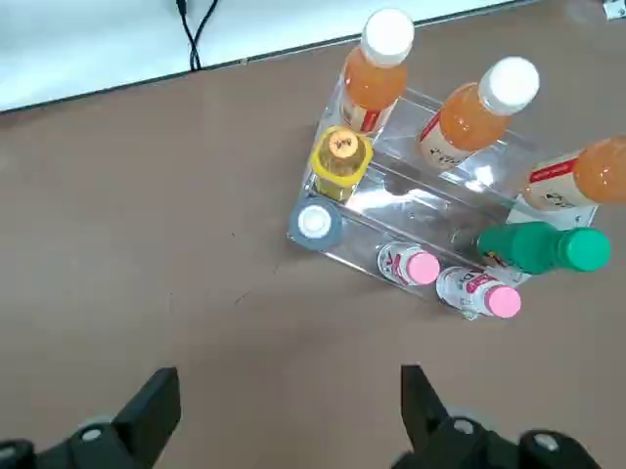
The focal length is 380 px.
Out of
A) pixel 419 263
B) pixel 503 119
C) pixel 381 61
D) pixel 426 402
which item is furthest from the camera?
pixel 419 263

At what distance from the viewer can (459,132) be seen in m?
0.356

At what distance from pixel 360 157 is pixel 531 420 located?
585mm

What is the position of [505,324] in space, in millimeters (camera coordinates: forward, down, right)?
(661, 156, 335)

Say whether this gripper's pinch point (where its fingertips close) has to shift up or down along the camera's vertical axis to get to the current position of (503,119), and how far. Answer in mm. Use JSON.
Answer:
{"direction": "up", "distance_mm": 154}

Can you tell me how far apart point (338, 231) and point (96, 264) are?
1.562ft

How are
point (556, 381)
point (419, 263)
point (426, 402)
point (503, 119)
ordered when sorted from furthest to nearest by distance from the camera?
point (556, 381) → point (419, 263) → point (503, 119) → point (426, 402)

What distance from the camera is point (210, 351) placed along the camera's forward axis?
0.679 metres

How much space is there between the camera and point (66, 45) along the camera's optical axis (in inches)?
27.48

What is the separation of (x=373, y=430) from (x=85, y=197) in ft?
2.196

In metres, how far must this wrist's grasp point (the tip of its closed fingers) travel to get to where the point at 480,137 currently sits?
0.290

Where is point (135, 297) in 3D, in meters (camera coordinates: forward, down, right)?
(0.685, 0.112, -0.325)

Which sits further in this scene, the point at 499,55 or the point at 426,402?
the point at 499,55

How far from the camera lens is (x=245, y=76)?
0.684m

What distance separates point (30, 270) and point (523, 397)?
3.007 feet

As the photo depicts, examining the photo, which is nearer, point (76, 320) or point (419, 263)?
point (419, 263)

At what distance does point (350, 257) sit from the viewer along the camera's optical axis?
67.2 cm

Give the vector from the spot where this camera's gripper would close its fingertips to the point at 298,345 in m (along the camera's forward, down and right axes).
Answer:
(0.518, 0.140, -0.019)

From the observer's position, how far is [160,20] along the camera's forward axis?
691 mm

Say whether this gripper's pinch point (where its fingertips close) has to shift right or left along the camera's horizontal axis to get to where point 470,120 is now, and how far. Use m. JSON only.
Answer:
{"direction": "right", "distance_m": 0.147}

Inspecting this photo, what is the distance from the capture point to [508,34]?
66.4 cm

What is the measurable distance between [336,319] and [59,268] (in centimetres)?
51.7

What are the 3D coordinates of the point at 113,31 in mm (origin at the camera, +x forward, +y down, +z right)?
(694, -379, -371)

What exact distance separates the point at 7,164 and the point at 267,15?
0.555 m

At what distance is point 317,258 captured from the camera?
0.675 meters

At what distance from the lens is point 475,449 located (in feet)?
0.285

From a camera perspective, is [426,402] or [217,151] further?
[217,151]
